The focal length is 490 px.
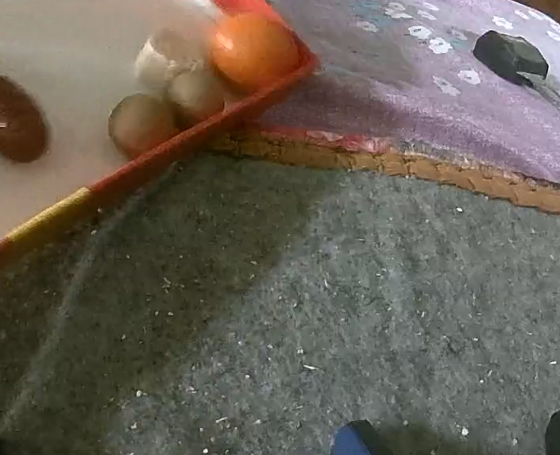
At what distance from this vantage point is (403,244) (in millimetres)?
171

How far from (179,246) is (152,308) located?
0.024 meters

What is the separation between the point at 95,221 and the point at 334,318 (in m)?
0.081

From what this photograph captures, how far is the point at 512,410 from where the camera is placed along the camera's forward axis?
5.24 inches

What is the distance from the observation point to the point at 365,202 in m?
0.181

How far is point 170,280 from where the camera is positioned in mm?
141

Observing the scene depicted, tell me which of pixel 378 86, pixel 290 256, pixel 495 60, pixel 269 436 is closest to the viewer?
pixel 269 436

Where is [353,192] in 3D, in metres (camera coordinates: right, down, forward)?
(0.028, -0.013, 0.183)

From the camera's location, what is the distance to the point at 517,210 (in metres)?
0.199

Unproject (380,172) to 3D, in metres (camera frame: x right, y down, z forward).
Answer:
(0.041, -0.022, 0.195)

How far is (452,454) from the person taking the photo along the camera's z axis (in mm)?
119

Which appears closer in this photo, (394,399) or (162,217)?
(394,399)

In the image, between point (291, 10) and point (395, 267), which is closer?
point (395, 267)

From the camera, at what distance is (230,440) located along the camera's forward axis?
11.1 cm

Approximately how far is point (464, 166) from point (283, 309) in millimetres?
117

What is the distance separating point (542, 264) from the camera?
0.597 feet

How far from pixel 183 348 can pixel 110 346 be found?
0.064ft

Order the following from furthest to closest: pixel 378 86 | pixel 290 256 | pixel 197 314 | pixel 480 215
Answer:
1. pixel 378 86
2. pixel 480 215
3. pixel 290 256
4. pixel 197 314

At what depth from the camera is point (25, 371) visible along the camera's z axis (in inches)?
4.35

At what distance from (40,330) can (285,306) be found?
71mm

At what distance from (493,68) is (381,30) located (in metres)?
0.091

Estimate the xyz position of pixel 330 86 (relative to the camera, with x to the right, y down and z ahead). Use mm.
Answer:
(26, -66, 225)

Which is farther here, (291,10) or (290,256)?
(291,10)
